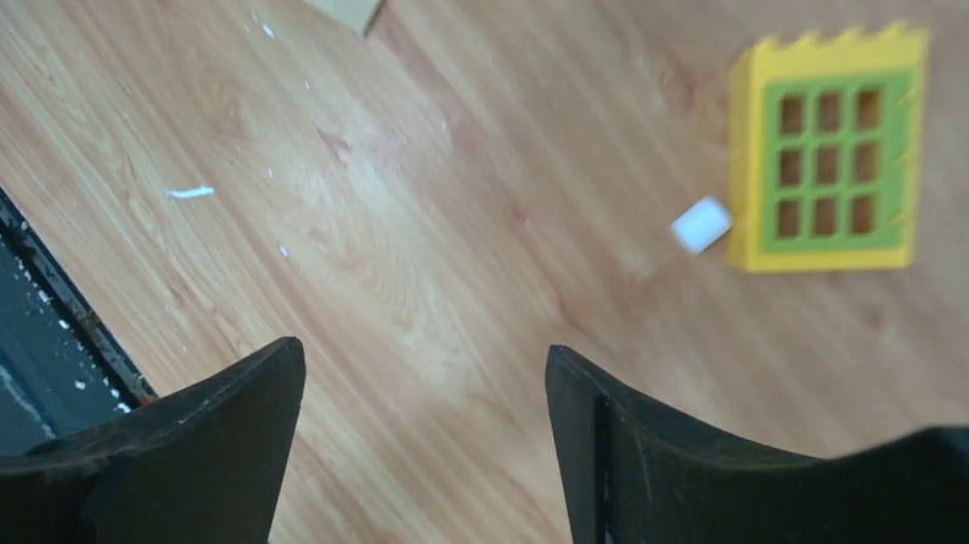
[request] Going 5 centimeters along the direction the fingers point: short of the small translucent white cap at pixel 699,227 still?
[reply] Yes.
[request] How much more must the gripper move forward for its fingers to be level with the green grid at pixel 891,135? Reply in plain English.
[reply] The along-axis distance from the fingertips to the green grid at pixel 891,135 works out to 10.8 centimeters.
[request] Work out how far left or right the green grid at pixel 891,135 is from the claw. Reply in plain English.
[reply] The lateral offset of the green grid at pixel 891,135 from the gripper fingertips is 19.2 centimeters right.
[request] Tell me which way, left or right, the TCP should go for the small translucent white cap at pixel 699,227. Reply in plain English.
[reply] To center on the small translucent white cap at pixel 699,227, the arm must translate right.
